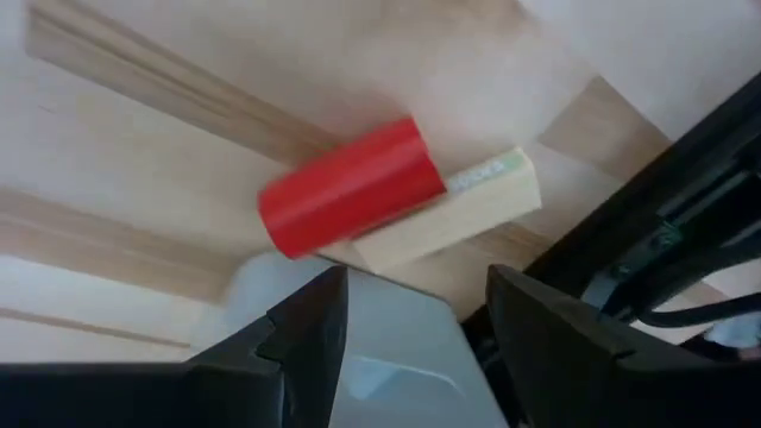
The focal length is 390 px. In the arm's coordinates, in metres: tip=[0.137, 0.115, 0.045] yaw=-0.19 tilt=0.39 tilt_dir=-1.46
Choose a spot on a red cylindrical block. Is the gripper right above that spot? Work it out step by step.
Red cylindrical block: pixel (345, 188)
Where the gripper would land: (407, 207)
Gap right in the picture: about -0.021 m
Gap up in the picture: about 0.008 m
Picture right, in the arm's axes = (cos(yaw), sin(yaw)) = (cos(-0.19), sin(-0.19)) = (0.982, -0.189)
Picture up, in the arm's axes = (-sin(yaw), cos(yaw)) = (0.189, 0.982)
Move = gap right * picture right + gap up * picture up = -0.021 * (0.982, -0.189) + 0.008 * (0.189, 0.982) = (-0.019, 0.012) m
New position = tip + move = (0.137, 0.115) + (-0.019, 0.012) = (0.118, 0.127) m
Distance to move = sqrt((-0.019)^2 + 0.012^2) = 0.022 m
Lined up (within 0.02 m)? 0.022 >= 0.02, so no
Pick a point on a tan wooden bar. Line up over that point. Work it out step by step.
Tan wooden bar: pixel (458, 213)
Where the gripper would land: (407, 207)
Gap right in the picture: about 0.024 m
Gap up in the picture: about -0.019 m
Picture right, in the arm's axes = (cos(yaw), sin(yaw)) = (cos(-0.19), sin(-0.19)) = (0.982, -0.189)
Picture up, in the arm's axes = (-sin(yaw), cos(yaw)) = (0.189, 0.982)
Move = gap right * picture right + gap up * picture up = 0.024 * (0.982, -0.189) + (-0.019) * (0.189, 0.982) = (0.020, -0.023) m
New position = tip + move = (0.137, 0.115) + (0.020, -0.023) = (0.157, 0.092) m
Distance to move = sqrt(0.020^2 + (-0.023)^2) = 0.030 m
Lined up already (within 0.02 m)? 0.030 >= 0.02, so no
